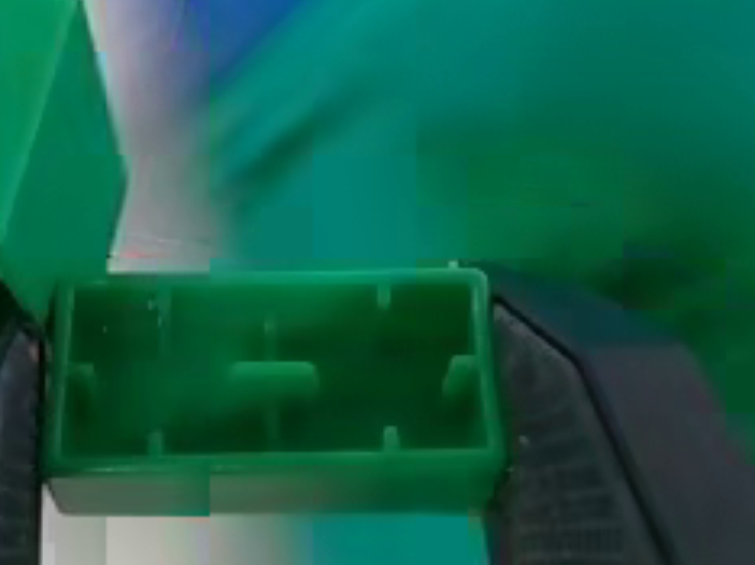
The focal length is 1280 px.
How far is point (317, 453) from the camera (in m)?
0.086
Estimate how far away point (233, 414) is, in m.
0.089
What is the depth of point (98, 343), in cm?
9.2
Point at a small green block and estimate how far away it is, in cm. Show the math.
Pixel: (321, 392)
Endpoints: (52, 395), (494, 390)
Size in the image = √((494 - 52)² + (395 - 390)²) = 442 px
True size ≈ 3.1 cm
Depth = focal length × true size / size in the image = 1280 × 3.1 / 442 = 9.0 cm
